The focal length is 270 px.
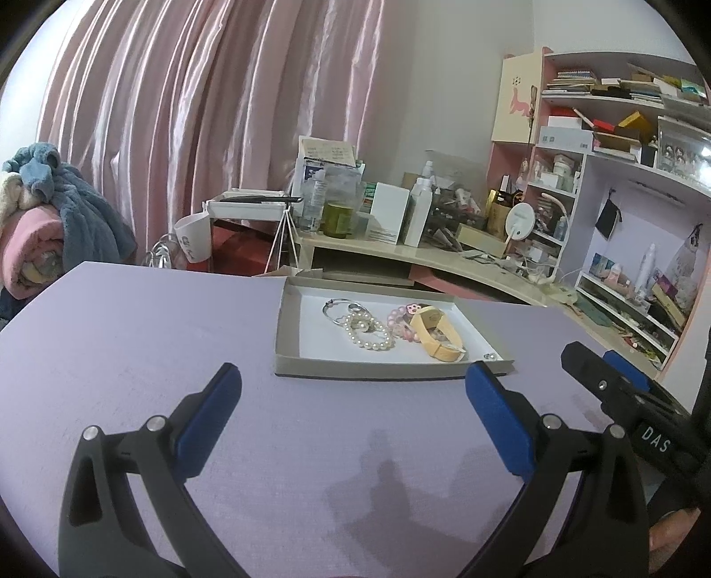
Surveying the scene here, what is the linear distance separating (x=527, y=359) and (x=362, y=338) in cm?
26.7

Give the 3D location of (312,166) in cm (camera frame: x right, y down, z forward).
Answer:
(-13.3, -38.7, 78.8)

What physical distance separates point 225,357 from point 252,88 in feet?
3.10

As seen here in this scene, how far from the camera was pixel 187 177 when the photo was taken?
81.3 cm

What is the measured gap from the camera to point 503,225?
106.4cm

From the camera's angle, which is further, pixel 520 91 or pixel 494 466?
pixel 520 91

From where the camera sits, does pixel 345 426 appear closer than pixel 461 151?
Yes

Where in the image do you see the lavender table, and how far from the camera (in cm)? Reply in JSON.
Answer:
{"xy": [133, 338], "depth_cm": 23.6}

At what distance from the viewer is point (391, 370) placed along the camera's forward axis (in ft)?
0.88

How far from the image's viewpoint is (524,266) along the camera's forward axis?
3.073ft

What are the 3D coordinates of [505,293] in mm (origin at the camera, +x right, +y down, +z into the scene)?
(506, 10, 818)

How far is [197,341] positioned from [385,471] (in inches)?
9.22

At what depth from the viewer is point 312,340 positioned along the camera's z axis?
31.9cm

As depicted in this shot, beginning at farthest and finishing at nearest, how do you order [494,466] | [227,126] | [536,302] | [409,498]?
[227,126] → [536,302] → [494,466] → [409,498]

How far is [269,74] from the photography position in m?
0.72

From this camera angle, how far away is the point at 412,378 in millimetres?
281

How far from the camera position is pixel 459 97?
3.242 feet

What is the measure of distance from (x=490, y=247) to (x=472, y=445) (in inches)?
38.35
